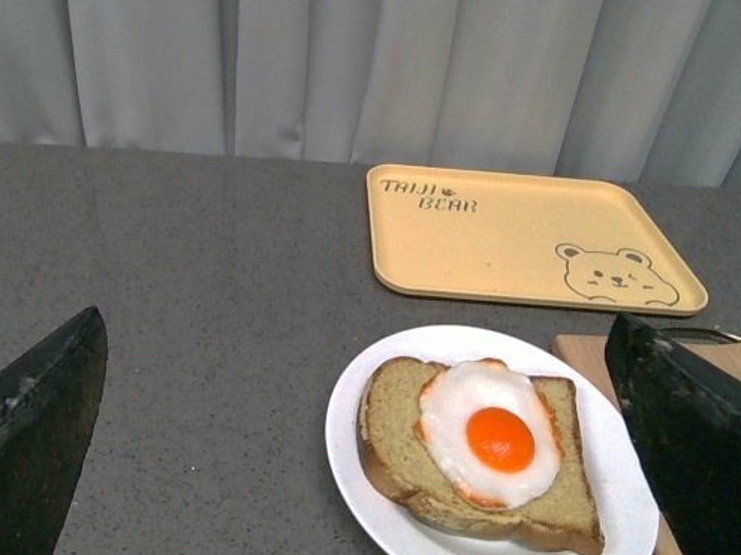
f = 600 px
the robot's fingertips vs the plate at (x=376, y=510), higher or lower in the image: higher
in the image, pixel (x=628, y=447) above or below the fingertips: below
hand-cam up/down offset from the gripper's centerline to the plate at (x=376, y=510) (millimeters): down by 249
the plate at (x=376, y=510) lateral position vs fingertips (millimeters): right by 36
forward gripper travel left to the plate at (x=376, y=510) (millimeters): 133
